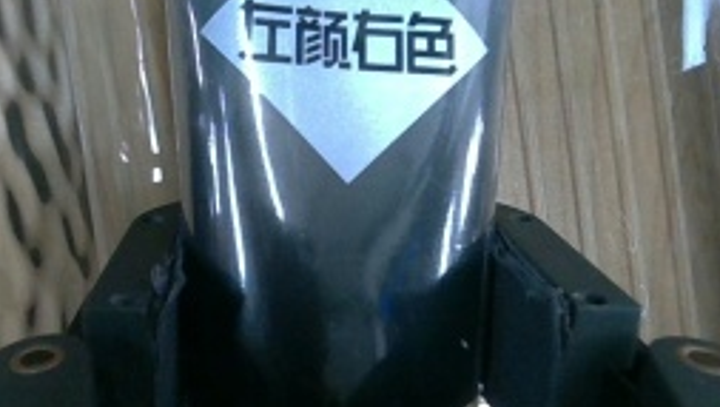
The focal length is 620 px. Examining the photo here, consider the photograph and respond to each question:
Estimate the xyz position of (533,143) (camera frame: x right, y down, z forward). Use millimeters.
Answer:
(39, -14, 147)

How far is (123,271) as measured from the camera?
0.075m

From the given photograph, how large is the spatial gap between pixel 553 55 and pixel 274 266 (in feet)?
0.322

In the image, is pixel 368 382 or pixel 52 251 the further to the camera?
pixel 52 251

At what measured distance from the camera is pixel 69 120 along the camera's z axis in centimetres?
12.9

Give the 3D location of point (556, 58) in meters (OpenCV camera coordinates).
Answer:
(0.044, -0.033, 0.147)

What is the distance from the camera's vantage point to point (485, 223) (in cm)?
8.6

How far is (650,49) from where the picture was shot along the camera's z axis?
0.149m

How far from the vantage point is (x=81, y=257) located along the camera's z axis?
12.7 cm

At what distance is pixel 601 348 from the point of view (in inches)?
2.90

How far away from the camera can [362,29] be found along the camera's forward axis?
7.3 centimetres

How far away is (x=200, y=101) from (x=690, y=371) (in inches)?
2.45

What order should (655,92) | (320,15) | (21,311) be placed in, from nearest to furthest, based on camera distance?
(320,15), (21,311), (655,92)

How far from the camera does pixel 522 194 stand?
14.7 centimetres

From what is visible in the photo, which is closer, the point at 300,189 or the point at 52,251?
the point at 300,189

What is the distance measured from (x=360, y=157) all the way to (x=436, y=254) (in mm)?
16

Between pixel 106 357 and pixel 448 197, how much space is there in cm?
4.5
